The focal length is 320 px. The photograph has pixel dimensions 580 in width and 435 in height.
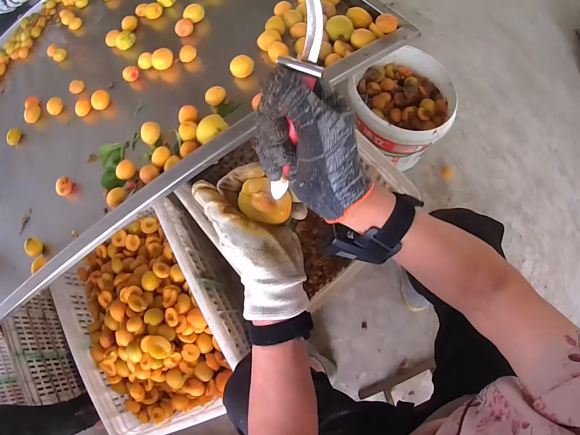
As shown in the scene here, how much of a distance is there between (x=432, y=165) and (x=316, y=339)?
1.888 feet

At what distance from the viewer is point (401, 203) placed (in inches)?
10.16

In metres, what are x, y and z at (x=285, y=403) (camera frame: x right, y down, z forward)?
(0.001, 0.187, 0.286)

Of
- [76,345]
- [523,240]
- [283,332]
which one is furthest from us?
[523,240]

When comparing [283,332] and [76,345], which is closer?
[283,332]

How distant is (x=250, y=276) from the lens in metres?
0.284

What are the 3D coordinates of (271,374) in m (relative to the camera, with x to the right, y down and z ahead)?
(-0.014, 0.152, 0.284)

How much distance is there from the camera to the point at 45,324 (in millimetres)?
724

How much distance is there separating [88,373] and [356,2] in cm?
94.2

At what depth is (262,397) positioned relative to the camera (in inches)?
11.12

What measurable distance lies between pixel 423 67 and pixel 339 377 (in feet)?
2.646

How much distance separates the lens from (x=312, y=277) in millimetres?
762

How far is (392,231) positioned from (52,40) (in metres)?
1.066

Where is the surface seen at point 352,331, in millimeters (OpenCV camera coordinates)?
(164, 285, 769)

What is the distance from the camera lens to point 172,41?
24.86 inches

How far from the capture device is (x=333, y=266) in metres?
0.756

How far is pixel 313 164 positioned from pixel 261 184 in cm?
8.7

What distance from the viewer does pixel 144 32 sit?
0.625m

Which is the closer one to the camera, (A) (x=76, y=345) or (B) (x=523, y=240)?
(A) (x=76, y=345)

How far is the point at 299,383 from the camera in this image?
0.300 m

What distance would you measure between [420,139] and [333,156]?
507mm

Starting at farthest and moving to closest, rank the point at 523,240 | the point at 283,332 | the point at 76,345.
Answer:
the point at 523,240 → the point at 76,345 → the point at 283,332
